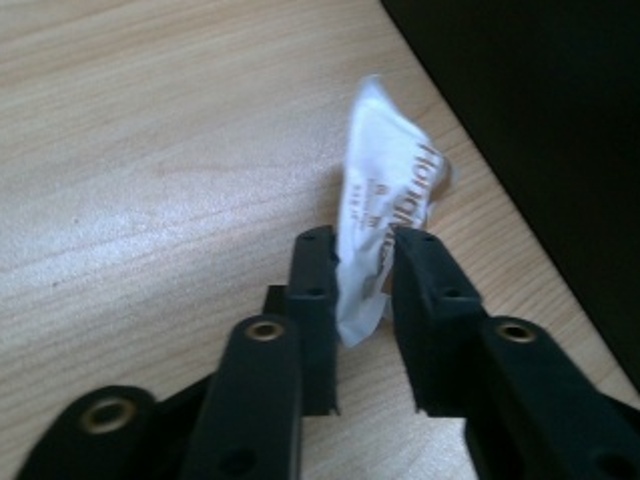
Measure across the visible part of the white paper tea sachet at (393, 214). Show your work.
True size ≈ 2.1 cm
Opposite edges: (339, 208), (425, 218)
Apparent size = √((425 - 339)² + (218 - 208)²) = 87 px
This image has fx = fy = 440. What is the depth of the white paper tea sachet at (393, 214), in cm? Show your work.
Distance = focal length × true size / apparent size = 440 × 2.1 / 87 = 10.6 cm
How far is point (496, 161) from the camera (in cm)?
13.3
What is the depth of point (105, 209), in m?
0.111
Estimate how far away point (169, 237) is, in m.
0.112
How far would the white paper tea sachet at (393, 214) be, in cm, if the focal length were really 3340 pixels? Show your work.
Distance = focal length × true size / apparent size = 3340 × 2.1 / 87 = 80.6 cm
